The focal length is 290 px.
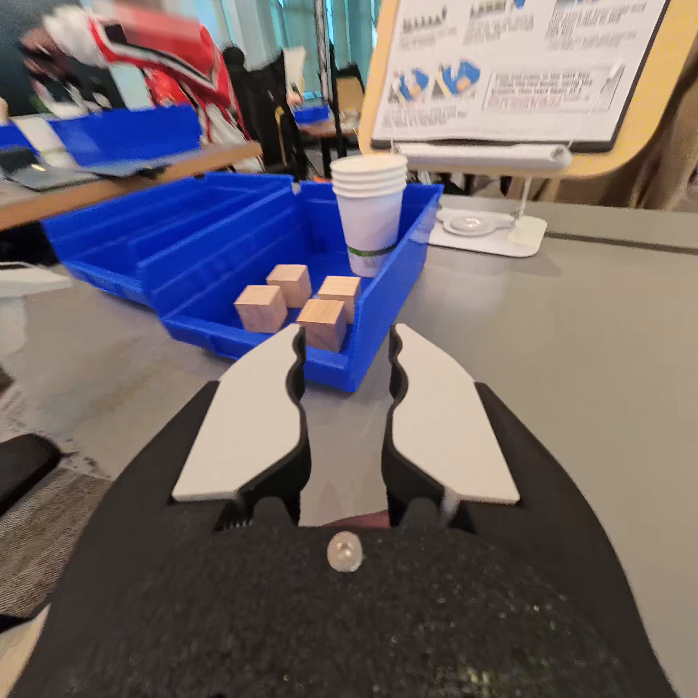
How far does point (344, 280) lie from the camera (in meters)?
0.336

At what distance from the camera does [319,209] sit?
44.4 centimetres

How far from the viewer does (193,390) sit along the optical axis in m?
0.281

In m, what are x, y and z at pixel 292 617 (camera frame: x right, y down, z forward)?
(-0.008, 0.039, 0.042)

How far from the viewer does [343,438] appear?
9.03 inches

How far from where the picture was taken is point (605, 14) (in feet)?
0.968

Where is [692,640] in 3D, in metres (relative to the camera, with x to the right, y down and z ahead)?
(0.159, 0.135, 0.135)

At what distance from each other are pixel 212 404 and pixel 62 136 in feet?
3.540

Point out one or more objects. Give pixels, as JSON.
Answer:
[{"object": "bin", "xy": [393, 298]}]

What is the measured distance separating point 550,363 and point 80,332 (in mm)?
537

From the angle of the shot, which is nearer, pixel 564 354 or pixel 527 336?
pixel 564 354

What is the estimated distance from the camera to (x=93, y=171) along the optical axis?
0.611 meters

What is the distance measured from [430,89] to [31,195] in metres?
0.699

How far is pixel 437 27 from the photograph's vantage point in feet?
1.199

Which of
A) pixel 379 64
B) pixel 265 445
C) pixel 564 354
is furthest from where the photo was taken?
pixel 379 64

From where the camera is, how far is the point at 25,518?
924 mm

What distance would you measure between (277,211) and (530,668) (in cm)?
44.7

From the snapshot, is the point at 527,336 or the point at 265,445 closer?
the point at 265,445
